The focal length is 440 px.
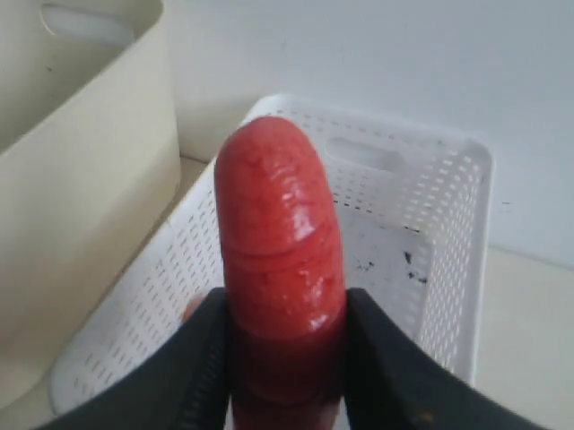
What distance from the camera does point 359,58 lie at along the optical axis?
25.7cm

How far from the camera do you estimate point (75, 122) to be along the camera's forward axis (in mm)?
195

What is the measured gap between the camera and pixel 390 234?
0.32 m

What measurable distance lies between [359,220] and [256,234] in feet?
0.80

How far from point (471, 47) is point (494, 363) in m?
0.18

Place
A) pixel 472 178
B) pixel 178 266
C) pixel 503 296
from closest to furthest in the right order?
1. pixel 178 266
2. pixel 472 178
3. pixel 503 296

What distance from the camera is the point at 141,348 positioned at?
22.0 cm

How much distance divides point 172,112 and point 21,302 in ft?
0.47

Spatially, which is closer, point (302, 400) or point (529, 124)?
point (302, 400)

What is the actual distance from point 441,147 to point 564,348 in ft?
0.46

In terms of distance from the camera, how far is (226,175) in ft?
0.29

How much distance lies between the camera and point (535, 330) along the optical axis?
0.28 m

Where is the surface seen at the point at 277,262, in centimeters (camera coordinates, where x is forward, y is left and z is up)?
(8.8, 0.1, -1.3)

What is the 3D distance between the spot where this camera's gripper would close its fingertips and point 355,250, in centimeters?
19.2

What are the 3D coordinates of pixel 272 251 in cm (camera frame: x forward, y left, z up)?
(8.7, 0.3, -1.1)

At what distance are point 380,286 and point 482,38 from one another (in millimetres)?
156

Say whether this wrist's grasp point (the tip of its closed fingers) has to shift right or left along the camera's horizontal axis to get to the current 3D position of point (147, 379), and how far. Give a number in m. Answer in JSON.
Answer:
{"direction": "left", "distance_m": 0.024}

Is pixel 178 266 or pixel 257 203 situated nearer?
pixel 257 203

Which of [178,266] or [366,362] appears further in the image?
[178,266]

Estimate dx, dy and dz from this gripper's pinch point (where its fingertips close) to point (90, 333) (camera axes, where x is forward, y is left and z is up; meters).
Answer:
(0.059, 0.080, -0.021)

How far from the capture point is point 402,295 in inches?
11.15

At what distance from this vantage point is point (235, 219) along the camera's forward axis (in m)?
0.09

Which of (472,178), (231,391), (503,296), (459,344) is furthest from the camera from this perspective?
(503,296)

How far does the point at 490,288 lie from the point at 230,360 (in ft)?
0.85

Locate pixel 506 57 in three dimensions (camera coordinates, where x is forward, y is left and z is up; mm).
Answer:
(228, -113, 71)

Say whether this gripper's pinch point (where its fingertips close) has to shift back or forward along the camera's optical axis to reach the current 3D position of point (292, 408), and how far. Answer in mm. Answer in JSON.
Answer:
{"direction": "back", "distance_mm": 33}

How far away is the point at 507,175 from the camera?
0.903 feet
